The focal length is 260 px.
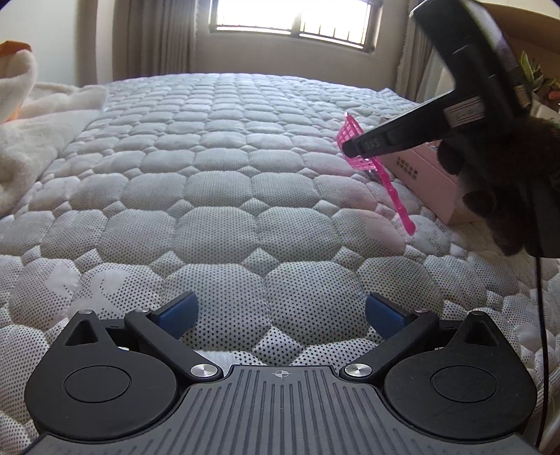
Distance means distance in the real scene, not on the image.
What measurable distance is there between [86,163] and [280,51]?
76.23 inches

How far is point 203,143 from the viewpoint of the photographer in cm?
35.5

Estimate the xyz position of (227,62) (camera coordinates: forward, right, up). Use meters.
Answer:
(1.671, -0.406, 1.280)

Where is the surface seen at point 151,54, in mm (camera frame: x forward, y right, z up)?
(1406, -937, 1279)

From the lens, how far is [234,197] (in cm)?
25.4

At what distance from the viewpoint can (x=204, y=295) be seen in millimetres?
162

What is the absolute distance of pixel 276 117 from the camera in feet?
1.631

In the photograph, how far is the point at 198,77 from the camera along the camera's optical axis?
902mm

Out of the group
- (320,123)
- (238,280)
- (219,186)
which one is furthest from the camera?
(320,123)

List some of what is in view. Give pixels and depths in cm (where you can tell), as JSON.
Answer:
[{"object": "pink box", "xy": [425, 172], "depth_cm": 29.3}, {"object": "pink net", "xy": [376, 168]}, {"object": "bed", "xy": [224, 196], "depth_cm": 25.3}]

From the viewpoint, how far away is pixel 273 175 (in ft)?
0.980

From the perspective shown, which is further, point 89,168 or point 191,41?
point 191,41

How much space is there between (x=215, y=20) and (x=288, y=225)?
2.089 metres

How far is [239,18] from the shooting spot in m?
1.526

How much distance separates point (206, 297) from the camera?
6.36 inches

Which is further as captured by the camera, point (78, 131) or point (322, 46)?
point (322, 46)

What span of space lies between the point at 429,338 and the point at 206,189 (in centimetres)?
23.8

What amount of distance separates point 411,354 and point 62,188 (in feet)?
1.171
